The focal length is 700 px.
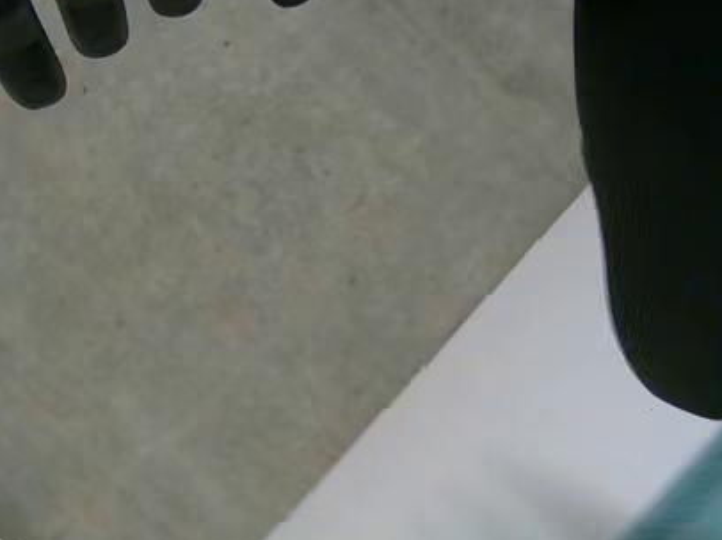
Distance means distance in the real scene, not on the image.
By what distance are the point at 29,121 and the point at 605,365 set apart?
47.4cm

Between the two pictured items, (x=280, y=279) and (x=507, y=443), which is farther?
(x=280, y=279)

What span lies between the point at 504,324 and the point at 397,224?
0.128 m

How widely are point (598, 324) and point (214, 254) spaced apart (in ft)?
1.015

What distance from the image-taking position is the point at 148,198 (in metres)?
0.577

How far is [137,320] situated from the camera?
579 mm

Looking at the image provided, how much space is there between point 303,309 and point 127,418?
0.176 metres

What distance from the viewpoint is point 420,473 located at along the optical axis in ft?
1.621

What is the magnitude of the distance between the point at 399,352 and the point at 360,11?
0.301 meters

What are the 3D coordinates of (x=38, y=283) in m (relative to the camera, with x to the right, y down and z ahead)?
(-0.268, 0.011, 0.562)

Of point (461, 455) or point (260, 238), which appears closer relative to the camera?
point (461, 455)

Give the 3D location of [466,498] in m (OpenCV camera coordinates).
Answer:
(0.064, 0.140, 0.431)

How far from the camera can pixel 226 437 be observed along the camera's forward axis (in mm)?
598

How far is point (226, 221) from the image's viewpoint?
591 millimetres

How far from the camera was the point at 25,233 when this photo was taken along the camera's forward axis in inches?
22.00

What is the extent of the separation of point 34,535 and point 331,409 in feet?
0.892

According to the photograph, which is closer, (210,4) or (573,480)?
(573,480)

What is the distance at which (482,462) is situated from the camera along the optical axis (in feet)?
1.470

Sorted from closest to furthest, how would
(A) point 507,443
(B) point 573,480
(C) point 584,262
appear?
(B) point 573,480 < (A) point 507,443 < (C) point 584,262

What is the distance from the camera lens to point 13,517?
0.561 meters

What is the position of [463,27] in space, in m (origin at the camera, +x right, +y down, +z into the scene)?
(0.090, -0.215, 0.625)

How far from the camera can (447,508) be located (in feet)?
1.439

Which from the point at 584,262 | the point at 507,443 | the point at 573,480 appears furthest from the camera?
the point at 584,262
